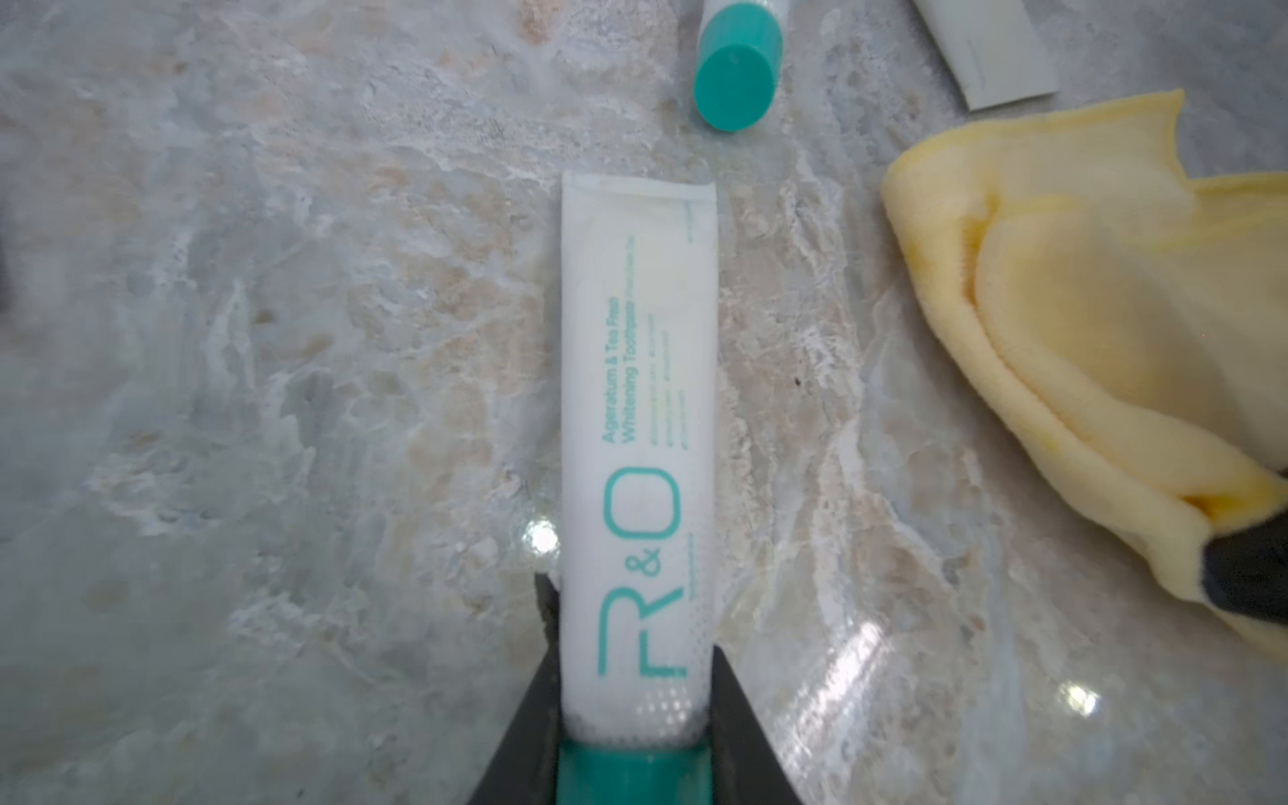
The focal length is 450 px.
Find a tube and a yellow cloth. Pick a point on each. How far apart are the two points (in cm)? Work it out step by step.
Tube: at (740, 35), depth ≈ 13.7 cm
Yellow cloth: at (1097, 270), depth ≈ 13.1 cm
Offset across the image ≈ 12.3 cm
Depth offset = 13.7 - 13.1 = 0.6 cm
Distance = sqrt(offset across the image^2 + depth offset^2) = sqrt(12.3^2 + 0.6^2) = 12.3 cm
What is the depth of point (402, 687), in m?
0.105
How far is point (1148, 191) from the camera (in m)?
0.156
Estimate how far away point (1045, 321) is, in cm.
13.3
